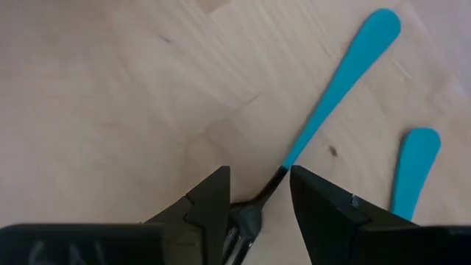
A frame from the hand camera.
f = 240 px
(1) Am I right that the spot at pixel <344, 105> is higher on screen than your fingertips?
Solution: Yes.
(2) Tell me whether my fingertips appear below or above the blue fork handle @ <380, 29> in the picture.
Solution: The fingertips appear below the blue fork handle @ <380, 29> in the picture.
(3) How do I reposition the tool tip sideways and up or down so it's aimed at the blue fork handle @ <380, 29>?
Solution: You point straight at the blue fork handle @ <380, 29> after moving 6 centimeters right and 6 centimeters up.
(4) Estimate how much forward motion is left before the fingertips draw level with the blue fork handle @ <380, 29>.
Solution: Depth-wise, along the approach, the blue fork handle @ <380, 29> lies in front of the fingers by 3 centimeters.
